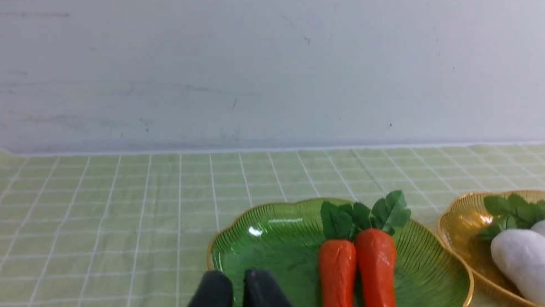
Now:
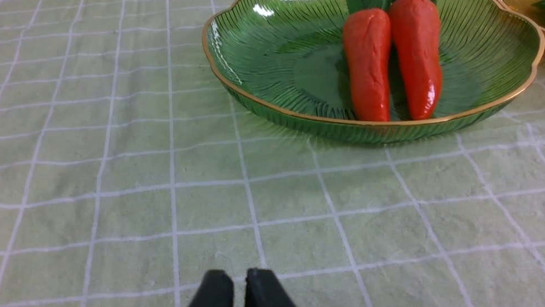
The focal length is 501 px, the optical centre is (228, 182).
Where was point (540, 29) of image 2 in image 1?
[471, 271]
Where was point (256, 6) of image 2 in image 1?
[251, 225]
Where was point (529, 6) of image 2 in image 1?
[471, 236]
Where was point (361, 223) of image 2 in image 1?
out of view
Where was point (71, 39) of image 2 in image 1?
[98, 235]
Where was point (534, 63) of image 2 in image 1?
[465, 304]
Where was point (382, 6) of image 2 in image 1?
[350, 235]
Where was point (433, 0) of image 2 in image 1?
[391, 232]
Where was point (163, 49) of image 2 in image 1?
[174, 251]
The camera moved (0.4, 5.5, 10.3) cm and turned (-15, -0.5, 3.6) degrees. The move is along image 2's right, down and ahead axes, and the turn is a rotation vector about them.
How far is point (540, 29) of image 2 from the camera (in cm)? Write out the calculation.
Same point in image 1: (471, 271)
Lens distortion: small
With the camera's turn undone = (471, 271) rotated by (15, 0.5, -3.6) degrees = (475, 123)
Disparity in y = 123 − 29 = 94 px
Pixels from centre = 123 − 182 = -59 px
Depth = (focal length × move down − pixels from centre × move ahead) / disparity = (501 × 5.5 − (-59) × 10.3) / 94 = (2755.5 − (-607.7)) / 94 = 3363.2 / 94 = 35.8 cm
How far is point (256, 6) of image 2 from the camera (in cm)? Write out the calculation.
Same point in image 1: (251, 225)
Lens distortion: small
With the camera's turn undone = (251, 225) rotated by (15, 0.5, -3.6) degrees = (254, 91)
Disparity in y = 91 − 6 = 85 px
Pixels from centre = 91 − 182 = -91 px
Depth = (focal length × move down − pixels from centre × move ahead) / disparity = (501 × 5.5 − (-91) × 10.3) / 85 = (2755.5 − (-937.3)) / 85 = 3692.8 / 85 = 43.4 cm
